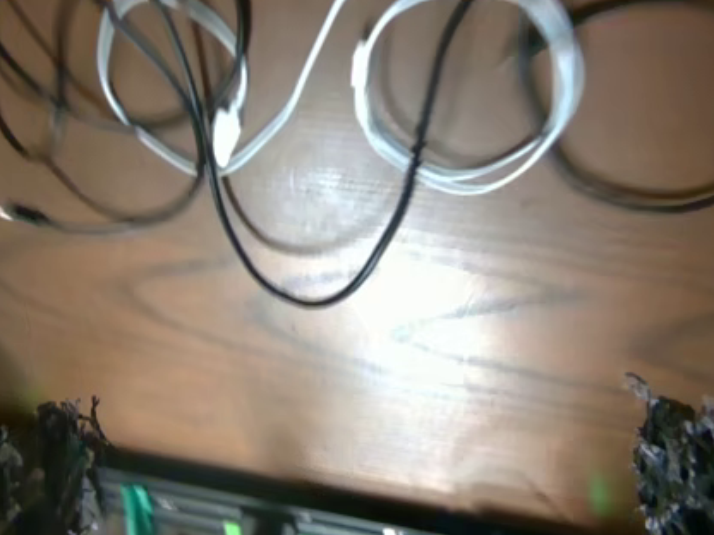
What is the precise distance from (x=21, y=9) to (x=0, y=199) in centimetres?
12.8

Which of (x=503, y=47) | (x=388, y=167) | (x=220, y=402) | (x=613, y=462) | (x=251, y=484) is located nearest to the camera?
(x=503, y=47)

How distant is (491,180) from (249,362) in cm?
20.7

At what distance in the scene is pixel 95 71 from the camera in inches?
11.81

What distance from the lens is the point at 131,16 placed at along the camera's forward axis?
281 mm

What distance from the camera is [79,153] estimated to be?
1.076ft

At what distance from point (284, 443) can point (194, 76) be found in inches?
10.60

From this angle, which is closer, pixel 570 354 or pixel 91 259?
pixel 570 354

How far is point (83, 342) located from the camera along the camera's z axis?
410 millimetres

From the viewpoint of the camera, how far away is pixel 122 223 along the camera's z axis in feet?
1.143

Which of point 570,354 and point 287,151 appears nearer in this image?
point 287,151

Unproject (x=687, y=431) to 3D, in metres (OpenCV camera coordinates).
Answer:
(0.049, 0.024, 0.083)

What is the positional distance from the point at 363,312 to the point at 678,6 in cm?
22.3

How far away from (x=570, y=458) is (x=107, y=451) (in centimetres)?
36.3

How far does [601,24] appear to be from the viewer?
9.57 inches

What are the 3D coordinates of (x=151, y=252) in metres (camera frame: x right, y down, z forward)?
(-0.132, -0.009, 0.356)

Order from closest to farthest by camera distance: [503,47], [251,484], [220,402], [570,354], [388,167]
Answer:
[503,47], [388,167], [570,354], [220,402], [251,484]

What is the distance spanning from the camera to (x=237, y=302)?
14.26 inches

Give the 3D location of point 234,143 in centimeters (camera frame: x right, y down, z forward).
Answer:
(-6.8, -6.9, 30.6)

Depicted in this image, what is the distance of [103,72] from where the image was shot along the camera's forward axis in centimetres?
30.0

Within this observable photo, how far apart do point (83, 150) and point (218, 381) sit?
18.1 cm

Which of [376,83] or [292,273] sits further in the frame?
[292,273]

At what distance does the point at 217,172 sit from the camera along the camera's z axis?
317mm
